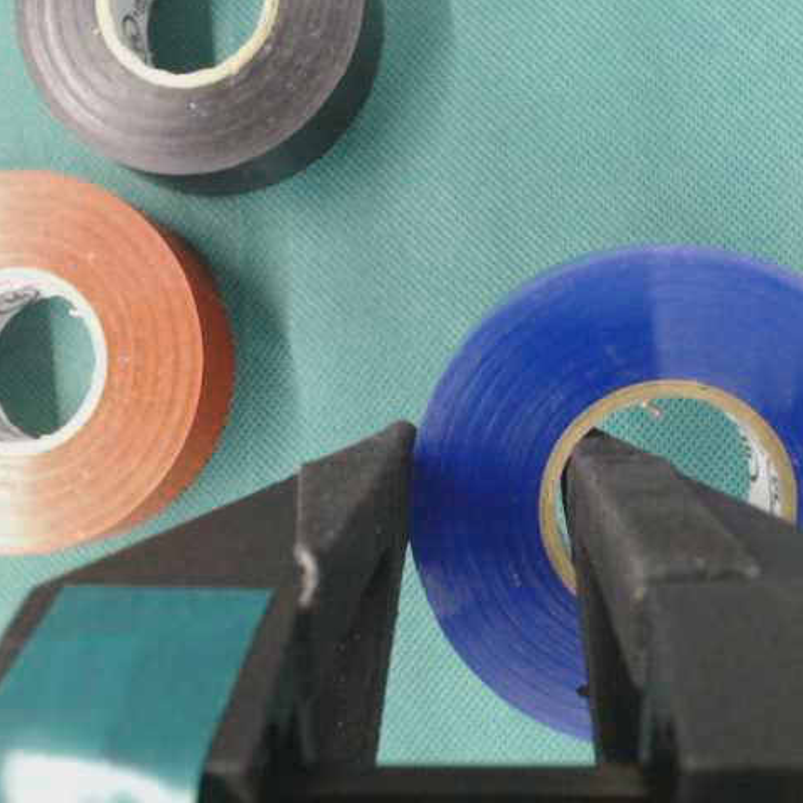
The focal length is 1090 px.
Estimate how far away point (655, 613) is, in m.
0.090
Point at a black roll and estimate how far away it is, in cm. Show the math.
Position in the image: (236, 125)
Opposite edges: (42, 94), (366, 94)
Size in the image = 366 - 42 = 324 px
Real size ≈ 6.2 cm
Distance from the camera = focal length * real size / size in the image = 1090 * 6.2 / 324 = 20.9 cm
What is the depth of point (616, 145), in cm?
22.1
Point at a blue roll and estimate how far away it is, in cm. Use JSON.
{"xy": [615, 330], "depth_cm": 14.9}
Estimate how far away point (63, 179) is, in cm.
21.4
